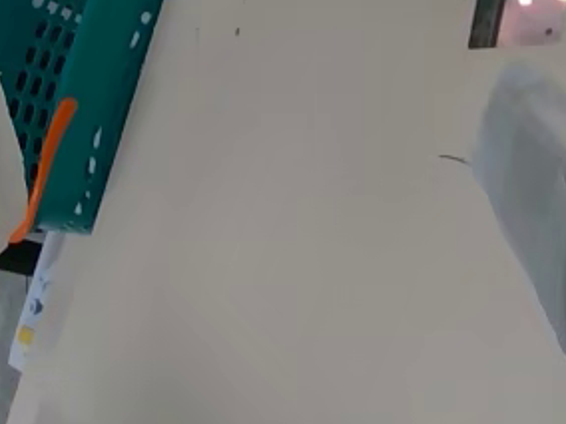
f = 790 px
<question>Judge whether pixel <343, 180> lies more than 30cm away from the camera.
a) No b) Yes</question>
<answer>b) Yes</answer>
<question>Please report the distance between the lens and pixel <333, 299>.
a) 49.6cm b) 255.5cm c) 147.9cm d) 85.6cm</question>
<answer>a) 49.6cm</answer>
<question>What's the distance from my viewpoint to pixel <66, 365>?
a) 21.9cm b) 47.0cm c) 69.0cm d) 32.1cm</question>
<answer>c) 69.0cm</answer>
<question>Judging from the image, how far is pixel <305, 28> from pixel <256, 104>?
a) 2.4cm b) 6.9cm c) 1.4cm d) 4.1cm</question>
<answer>b) 6.9cm</answer>
<question>Judging from the image, how far is pixel <365, 373> from pixel <343, 180>?
a) 21.4cm b) 12.4cm c) 4.1cm d) 7.2cm</question>
<answer>b) 12.4cm</answer>
<question>In this picture, how far from the camera is pixel <256, 104>?
a) 37.6cm b) 59.5cm</question>
<answer>b) 59.5cm</answer>
<question>I need the depth offset of pixel <305, 28> relative to pixel <365, 373>, please.
a) 10.9cm b) 22.7cm</question>
<answer>a) 10.9cm</answer>
<question>Estimate the distance from the camera to pixel <299, 231>.
a) 93.3cm b) 53.1cm</question>
<answer>b) 53.1cm</answer>
